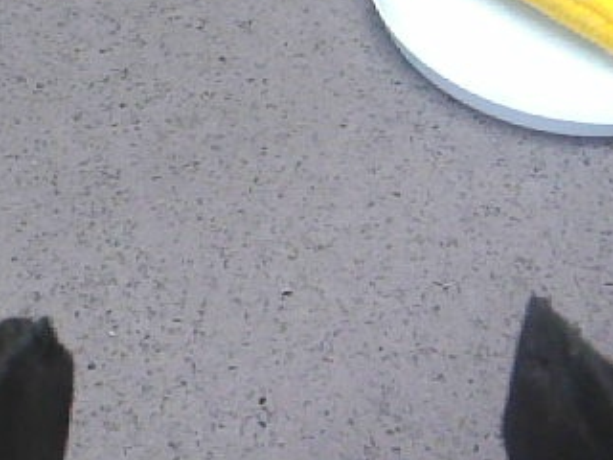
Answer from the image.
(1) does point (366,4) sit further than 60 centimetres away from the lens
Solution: no
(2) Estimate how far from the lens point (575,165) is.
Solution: 37.3 centimetres
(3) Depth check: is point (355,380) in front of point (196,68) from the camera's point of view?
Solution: yes
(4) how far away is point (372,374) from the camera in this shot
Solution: 32.5 centimetres
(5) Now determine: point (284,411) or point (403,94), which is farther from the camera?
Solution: point (403,94)
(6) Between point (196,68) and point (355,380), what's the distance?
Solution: 15.8 centimetres
